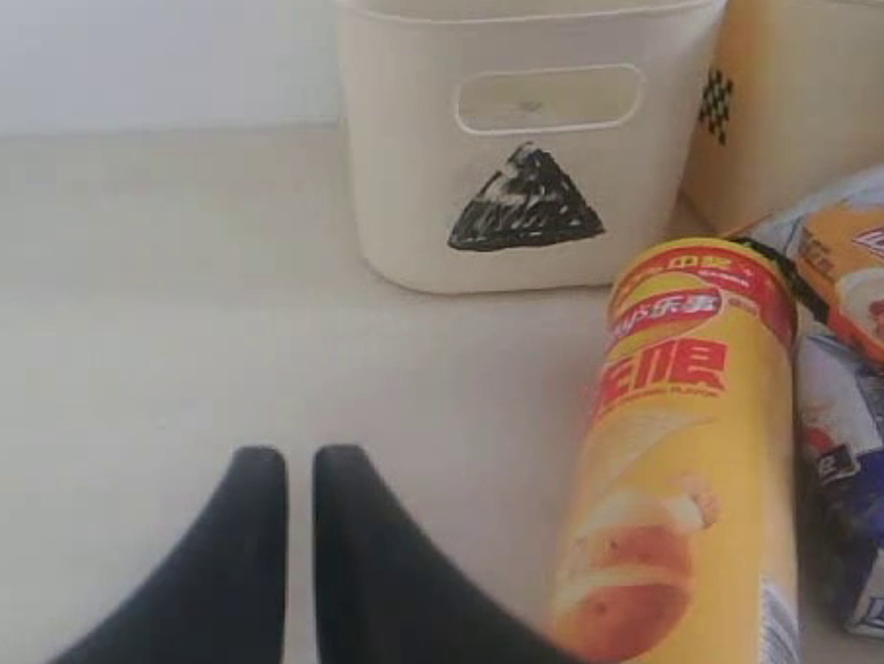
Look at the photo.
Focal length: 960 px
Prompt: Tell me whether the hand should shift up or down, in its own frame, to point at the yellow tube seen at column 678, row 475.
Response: To aim directly at the yellow tube seen at column 678, row 475, the end effector must shift, in its own frame, down.

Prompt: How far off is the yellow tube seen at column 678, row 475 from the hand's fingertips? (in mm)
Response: Distance from the claw tips to the yellow tube seen at column 678, row 475 is estimated at 185 millimeters.

